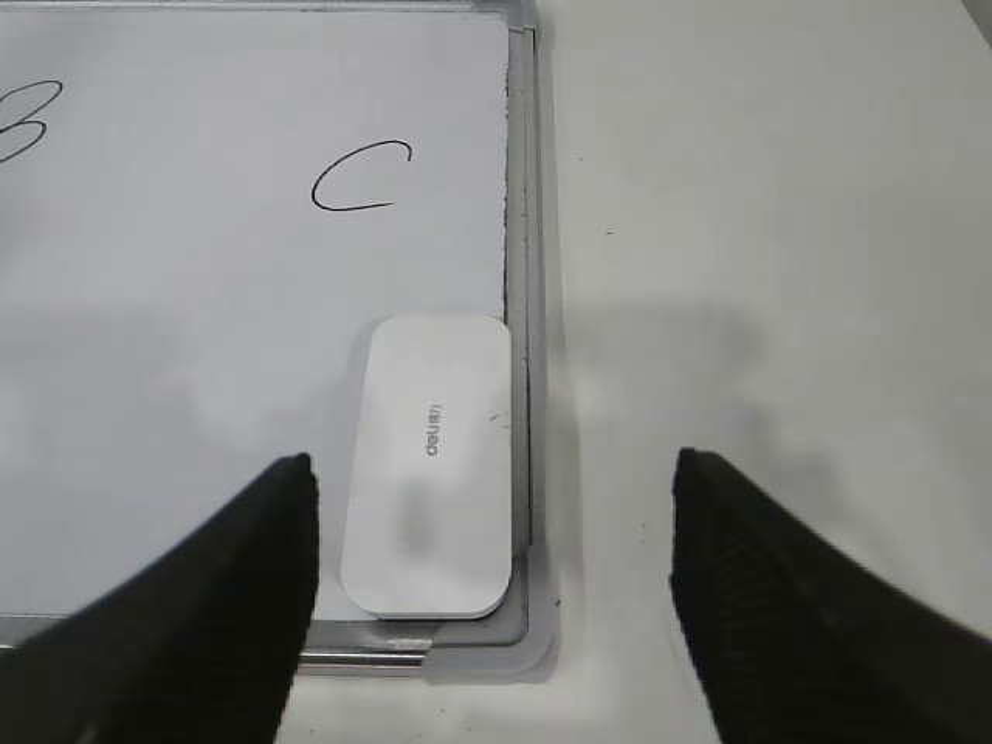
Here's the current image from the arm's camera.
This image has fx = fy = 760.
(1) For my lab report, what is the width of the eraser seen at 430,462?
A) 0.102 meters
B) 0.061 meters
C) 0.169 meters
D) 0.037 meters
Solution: B
